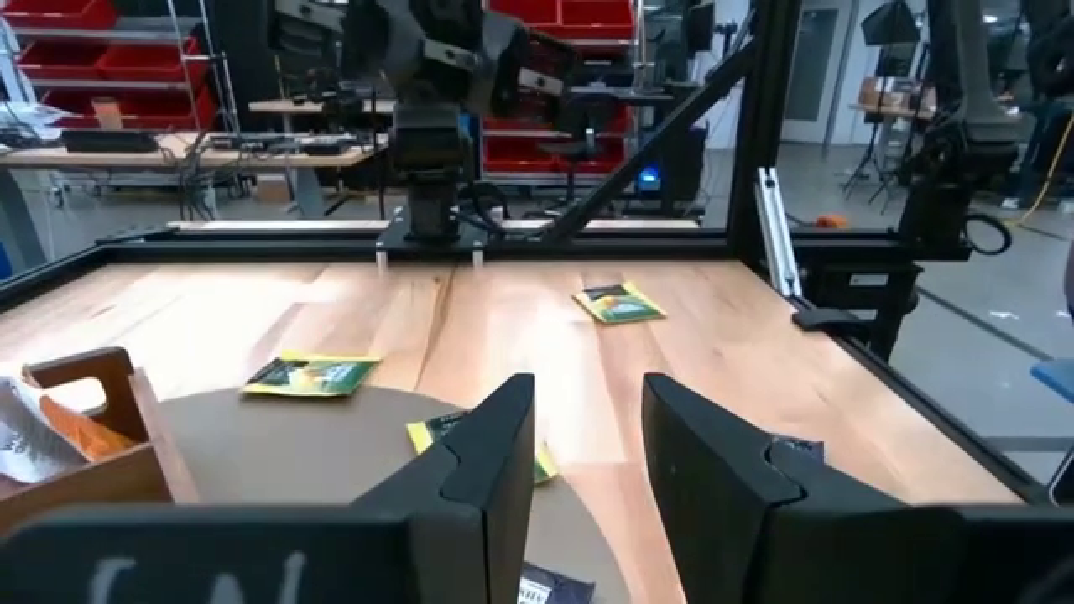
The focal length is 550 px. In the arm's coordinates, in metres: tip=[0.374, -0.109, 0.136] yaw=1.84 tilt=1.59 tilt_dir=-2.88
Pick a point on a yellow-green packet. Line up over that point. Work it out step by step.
Yellow-green packet: at (299, 374)
Where the gripper would land: below the picture
Error right in the picture ≈ -0.171 m
Error up in the picture ≈ 0.244 m
Picture right, in the arm's axes = (cos(yaw), sin(yaw)) = (cos(1.84), sin(1.84)) = (-0.266, 0.964)
Picture up, in the arm's axes = (-sin(yaw), cos(yaw)) = (-0.964, -0.266)
Move = error right · picture right + error up · picture up = -0.171 · (-0.266, 0.964) + 0.244 · (-0.964, -0.266) = (-0.190, -0.230) m
Target = tip + move = (0.374, -0.109) + (-0.190, -0.230) = (0.184, -0.339) m
Length of the move = √((-0.190)² + (-0.230)²) = 0.298 m
Lined up to begin with (within 0.02 m)? 0.298 ≥ 0.02, so no
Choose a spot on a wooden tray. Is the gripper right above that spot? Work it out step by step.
Wooden tray: at (143, 475)
Where the gripper would land: below the picture
Error right in the picture ≈ -0.175 m
Error up in the picture ≈ 0.097 m
Picture right, in the arm's axes = (cos(yaw), sin(yaw)) = (cos(1.84), sin(1.84)) = (-0.266, 0.964)
Picture up, in the arm's axes = (-sin(yaw), cos(yaw)) = (-0.964, -0.266)
Move = error right · picture right + error up · picture up = -0.175 · (-0.266, 0.964) + 0.097 · (-0.964, -0.266) = (-0.047, -0.195) m
Target = tip + move = (0.374, -0.109) + (-0.047, -0.195) = (0.327, -0.304) m
Length of the move = √((-0.047)² + (-0.195)²) = 0.201 m
Lined up (within 0.02 m)? 0.201 ≥ 0.02, so no
